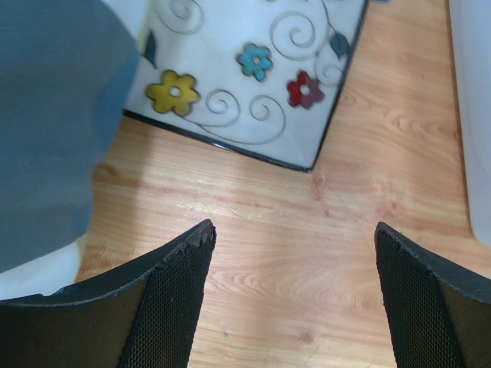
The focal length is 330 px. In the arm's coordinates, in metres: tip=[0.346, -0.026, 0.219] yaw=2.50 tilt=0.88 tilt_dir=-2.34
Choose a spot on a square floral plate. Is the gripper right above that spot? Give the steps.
Square floral plate: pixel (246, 59)
Spot straight below the gripper: (266, 203)
Gap right in the picture: about -0.022 m
Gap up in the picture: about 0.146 m
Picture right, in the arm's axes = (cos(yaw), sin(yaw)) = (cos(2.50), sin(2.50)) = (-0.801, 0.598)
Picture up, in the arm's axes = (-sin(yaw), cos(yaw)) = (-0.598, -0.801)
Move = gap right * picture right + gap up * picture up = -0.022 * (-0.801, 0.598) + 0.146 * (-0.598, -0.801) = (-0.070, -0.130) m
Goal = tip + move = (0.346, -0.026) + (-0.070, -0.130) = (0.276, -0.156) m
Distance to move = sqrt((-0.070)^2 + (-0.130)^2) = 0.148 m
Lined up (within 0.02 m)? 0.148 >= 0.02, so no
